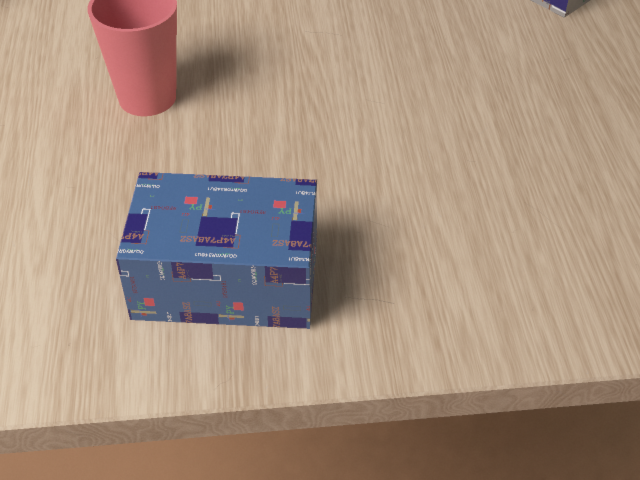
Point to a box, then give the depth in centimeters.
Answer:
(220, 250), 57.0 centimeters

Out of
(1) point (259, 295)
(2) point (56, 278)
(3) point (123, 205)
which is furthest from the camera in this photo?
(3) point (123, 205)

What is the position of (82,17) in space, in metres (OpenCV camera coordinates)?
(-0.210, -0.196, 0.837)

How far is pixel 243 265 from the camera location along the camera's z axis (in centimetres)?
56.4

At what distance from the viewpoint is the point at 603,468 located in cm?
157.0

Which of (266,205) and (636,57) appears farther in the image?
(636,57)

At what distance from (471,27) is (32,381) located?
0.482 m

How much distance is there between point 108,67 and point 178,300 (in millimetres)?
223

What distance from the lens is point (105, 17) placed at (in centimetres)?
72.0

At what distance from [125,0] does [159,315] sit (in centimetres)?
26.5

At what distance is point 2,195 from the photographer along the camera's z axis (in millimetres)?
687

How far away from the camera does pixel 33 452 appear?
1585 mm

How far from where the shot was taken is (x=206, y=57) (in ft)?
2.621

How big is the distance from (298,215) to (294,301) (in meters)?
0.053

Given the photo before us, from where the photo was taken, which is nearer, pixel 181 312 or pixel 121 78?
pixel 181 312

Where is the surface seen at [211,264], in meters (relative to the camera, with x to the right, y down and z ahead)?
(-0.065, 0.015, 0.565)

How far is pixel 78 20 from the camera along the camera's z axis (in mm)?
834

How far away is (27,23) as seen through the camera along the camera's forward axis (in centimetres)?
83.1
